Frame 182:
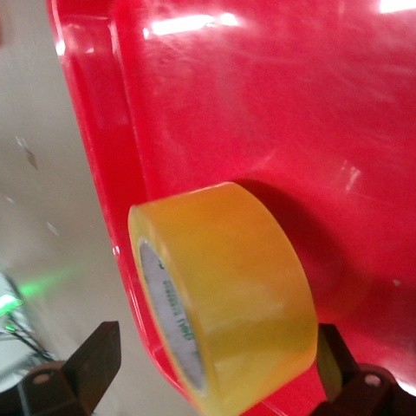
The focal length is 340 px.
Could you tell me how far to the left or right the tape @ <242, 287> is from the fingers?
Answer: 0.4 in right
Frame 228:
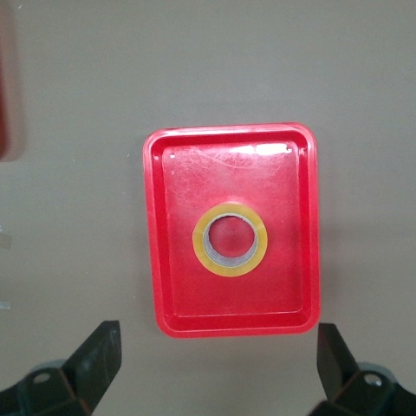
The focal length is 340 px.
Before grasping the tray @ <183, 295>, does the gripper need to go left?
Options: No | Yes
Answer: Yes
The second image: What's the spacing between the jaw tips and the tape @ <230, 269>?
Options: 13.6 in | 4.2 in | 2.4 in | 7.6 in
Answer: 13.6 in
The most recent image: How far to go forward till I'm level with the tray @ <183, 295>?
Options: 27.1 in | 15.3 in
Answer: 15.3 in
